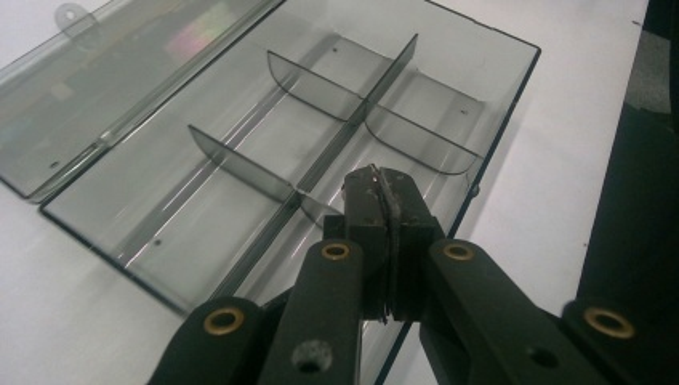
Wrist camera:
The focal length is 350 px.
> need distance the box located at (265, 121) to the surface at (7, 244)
Approximately 129 millimeters
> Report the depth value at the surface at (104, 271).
Approximately 151 millimeters
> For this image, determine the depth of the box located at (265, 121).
Approximately 191 millimeters
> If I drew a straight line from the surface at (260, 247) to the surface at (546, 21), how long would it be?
Approximately 255 millimeters
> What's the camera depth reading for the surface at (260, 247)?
Approximately 155 millimeters
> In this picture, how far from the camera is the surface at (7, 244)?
Approximately 154 millimeters
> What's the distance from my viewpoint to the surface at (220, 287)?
Approximately 147 millimeters
